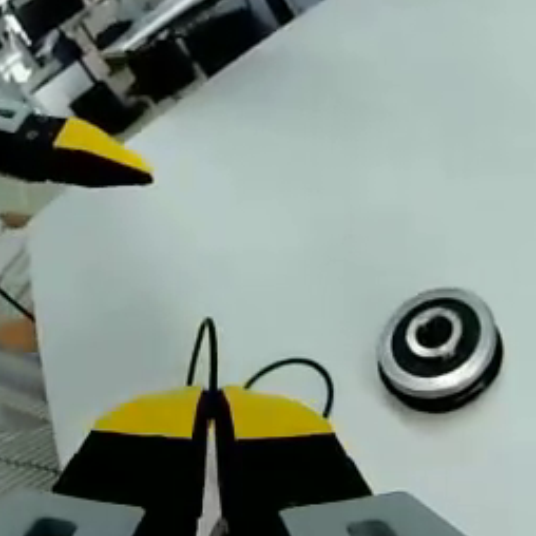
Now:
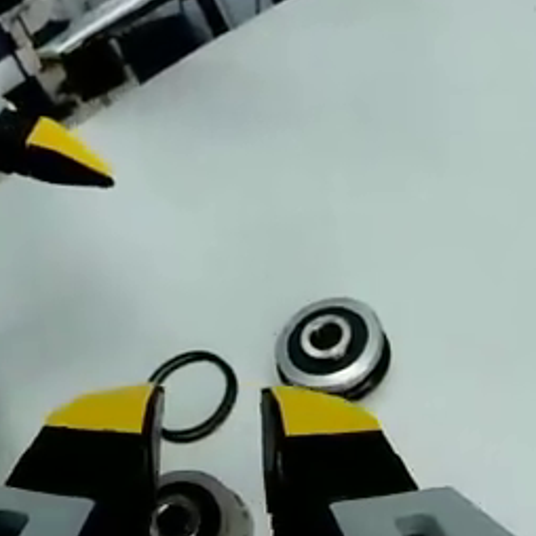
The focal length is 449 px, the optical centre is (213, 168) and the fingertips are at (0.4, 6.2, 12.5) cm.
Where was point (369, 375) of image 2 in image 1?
[481, 376]
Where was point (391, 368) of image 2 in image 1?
[503, 366]
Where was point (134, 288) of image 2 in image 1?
[210, 291]
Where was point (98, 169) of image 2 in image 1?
[134, 166]
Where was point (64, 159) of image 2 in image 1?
[96, 159]
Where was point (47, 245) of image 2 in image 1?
[112, 252]
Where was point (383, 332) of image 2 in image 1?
[495, 326]
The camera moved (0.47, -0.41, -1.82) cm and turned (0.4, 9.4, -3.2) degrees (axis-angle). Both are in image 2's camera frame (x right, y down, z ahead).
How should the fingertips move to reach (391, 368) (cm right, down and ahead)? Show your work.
Match in image 1: (503, 366)
Lens distortion: too large to triangulate
Depth ≈ 15.0 cm
Right of the camera ≈ 6.8 cm
Down from the camera ≈ 7.6 cm
Offset = (right, down, depth) - fingertips = (6.8, 7.6, 15.0) - (0.4, 6.2, 12.5) = (6.4, 1.4, 2.5) cm
If I closed now, would that point be between the fingertips? no
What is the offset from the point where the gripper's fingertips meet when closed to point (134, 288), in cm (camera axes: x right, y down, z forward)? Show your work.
Match in image 1: (210, 291)
Lens distortion: small
Without the rotation = (210, 291) rotated by (-0.4, -9.4, 3.2) degrees = (128, 294)
Shift in x = 128 - 134 = -6 px, too small to triangulate
Depth ≈ 25.5 cm
Right of the camera ≈ -4.6 cm
Down from the camera ≈ 7.0 cm
Offset = (right, down, depth) - fingertips = (-4.6, 7.0, 25.5) - (0.4, 6.2, 12.5) = (-5.0, 0.8, 13.0) cm
If I closed now, would that point be between the fingertips? no
